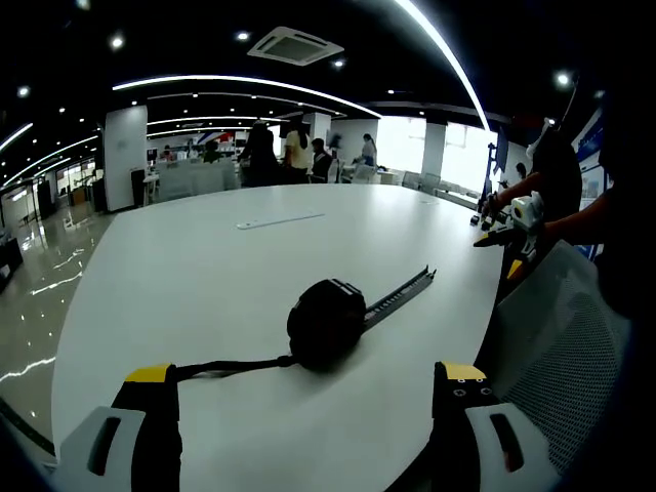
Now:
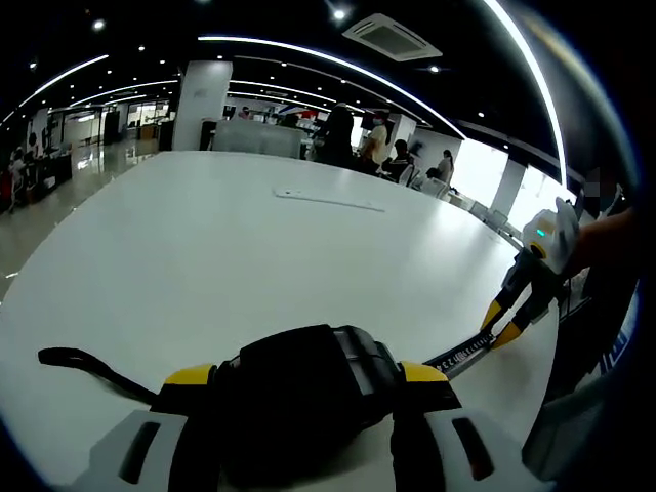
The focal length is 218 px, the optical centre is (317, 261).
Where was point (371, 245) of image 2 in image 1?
[329, 243]
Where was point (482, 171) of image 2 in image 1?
[404, 142]
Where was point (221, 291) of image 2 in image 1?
[256, 299]
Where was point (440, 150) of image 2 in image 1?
[359, 135]
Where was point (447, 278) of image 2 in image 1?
[389, 247]
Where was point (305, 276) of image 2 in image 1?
[299, 274]
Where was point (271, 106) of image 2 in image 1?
[189, 138]
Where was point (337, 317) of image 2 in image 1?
hidden
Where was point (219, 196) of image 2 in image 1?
[205, 240]
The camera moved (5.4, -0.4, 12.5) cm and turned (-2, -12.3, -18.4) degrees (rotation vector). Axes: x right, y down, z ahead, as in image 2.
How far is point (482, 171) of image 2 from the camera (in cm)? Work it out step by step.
Match in image 1: (404, 142)
Lens distortion: too large to triangulate
Estimated depth: about 410.6 cm
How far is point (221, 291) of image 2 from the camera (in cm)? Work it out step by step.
Match in image 1: (256, 299)
Lens distortion: too large to triangulate
Estimated depth: about 18.6 cm
